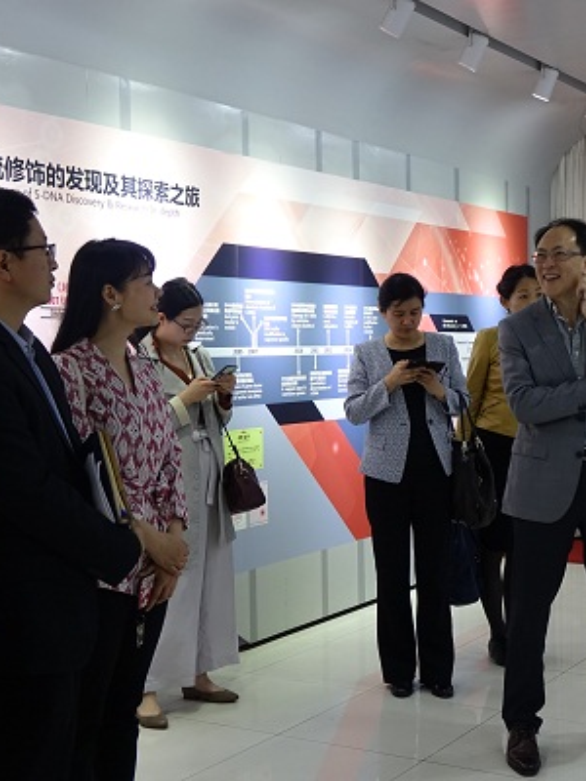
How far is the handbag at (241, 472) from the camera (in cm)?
466.0
